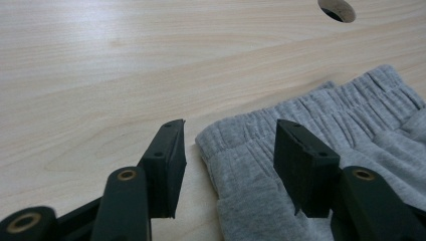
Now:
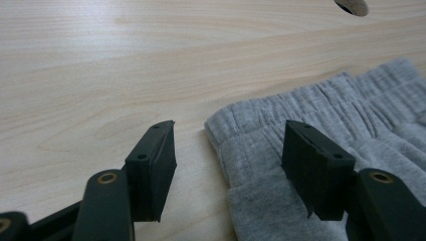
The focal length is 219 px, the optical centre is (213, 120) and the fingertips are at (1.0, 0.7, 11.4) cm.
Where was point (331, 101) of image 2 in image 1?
[312, 114]
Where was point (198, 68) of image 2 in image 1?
[189, 85]
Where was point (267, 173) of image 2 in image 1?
[251, 185]
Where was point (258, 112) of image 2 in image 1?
[243, 128]
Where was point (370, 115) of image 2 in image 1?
[349, 126]
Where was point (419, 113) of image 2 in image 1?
[403, 120]
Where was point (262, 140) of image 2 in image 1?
[247, 154]
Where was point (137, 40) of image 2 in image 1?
[131, 61]
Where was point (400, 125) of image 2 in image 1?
[380, 133]
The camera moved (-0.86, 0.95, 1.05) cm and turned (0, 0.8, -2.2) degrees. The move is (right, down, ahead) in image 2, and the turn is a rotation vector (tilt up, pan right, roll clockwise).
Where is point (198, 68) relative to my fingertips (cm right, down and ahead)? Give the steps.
Same point in image 1: (189, 85)
Lens distortion: small
Corrected for the turn = (189, 85) rotated by (0, -0.8, 2.2) degrees = (187, 84)
Parallax in y = 84 − 68 = 16 px
Pixels from centre = 84 − 120 = -36 px
Depth = (focal length × move down − pixels from centre × move ahead) / parallax = (219 × 0.95 − (-36) × 1.05) / 16 = (208.05 − (-37.8)) / 16 = 245.85 / 16 = 15.4 cm
Right of the camera = (x − centre x) × depth / focal length = (198 − 213) × 15.4 / 219 = -1.1 cm
Down from the camera = (y − centre y) × depth / focal length = (68 − 120) × 15.4 / 219 = -3.7 cm
Offset = (right, down, depth) − fingertips = (-1.1, -3.7, 15.4) − (1.0, 0.7, 11.4) = (-2.1, -4.4, 4.0) cm
Would the fingertips close on that exact spot? no
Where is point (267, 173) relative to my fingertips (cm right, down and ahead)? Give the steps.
Same point in image 1: (251, 185)
Lens distortion: small
Corrected for the turn = (251, 185) rotated by (0, -0.8, 2.2) degrees = (245, 186)
Parallax in x = 245 − 267 = -22 px
Pixels from centre = 245 − 213 = 32 px
Depth = (focal length × move right − pixels from centre × move ahead) / parallax = (219 × (-0.86) − 32 × 1.05) / (-22) = (-188.34 − 33.6) / (-22) = -221.94 / (-22) = 10.1 cm
Right of the camera = (x − centre x) × depth / focal length = (267 − 213) × 10.1 / 219 = 2.5 cm
Down from the camera = (y − centre y) × depth / focal length = (173 − 120) × 10.1 / 219 = 2.4 cm
Offset = (right, down, depth) − fingertips = (2.5, 2.4, 10.1) − (1.0, 0.7, 11.4) = (1.5, 1.7, -1.3) cm
Would the fingertips close on that exact spot? maybe
